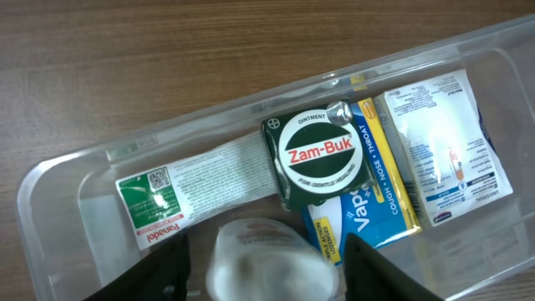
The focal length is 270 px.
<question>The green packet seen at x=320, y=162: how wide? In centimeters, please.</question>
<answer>6.1cm</answer>
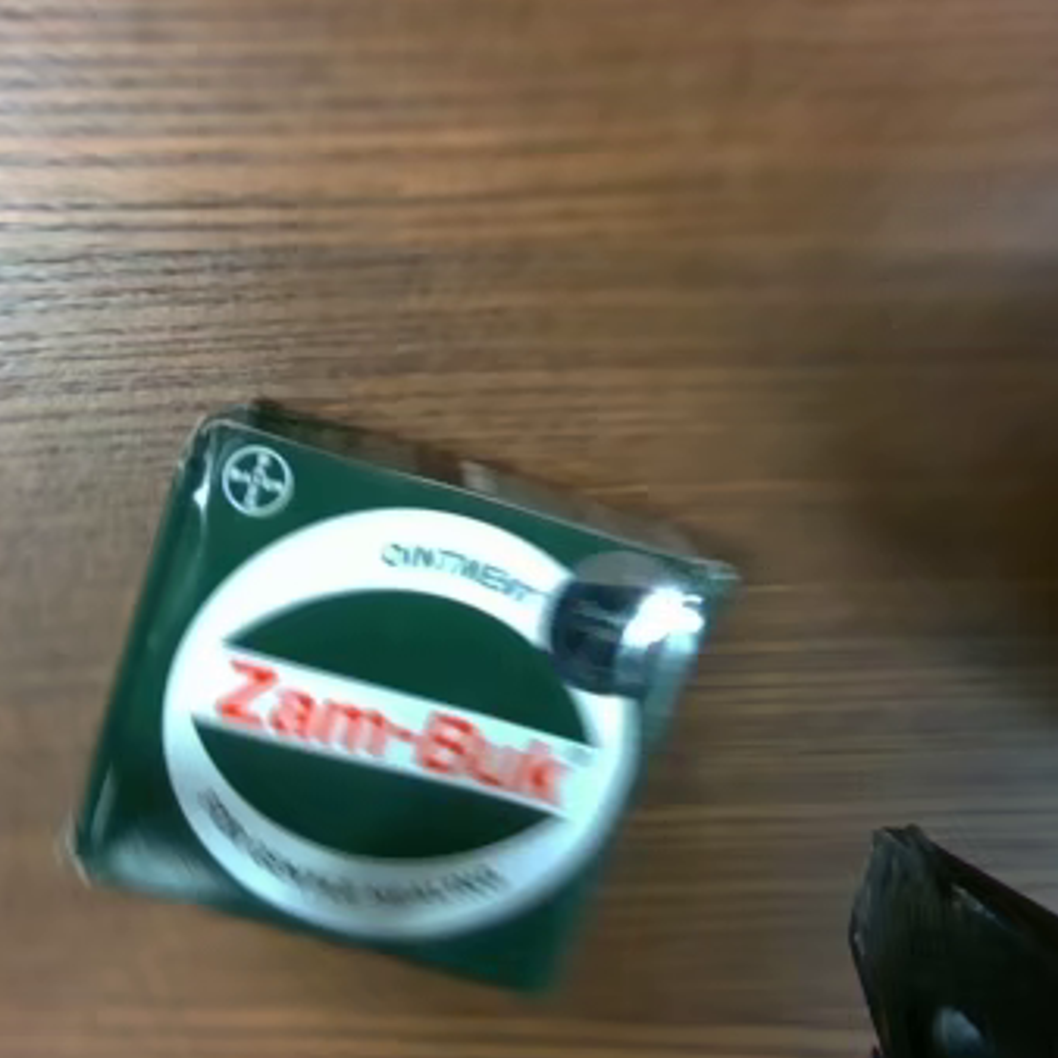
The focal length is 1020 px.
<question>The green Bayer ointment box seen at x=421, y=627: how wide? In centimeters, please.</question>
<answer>6.4cm</answer>
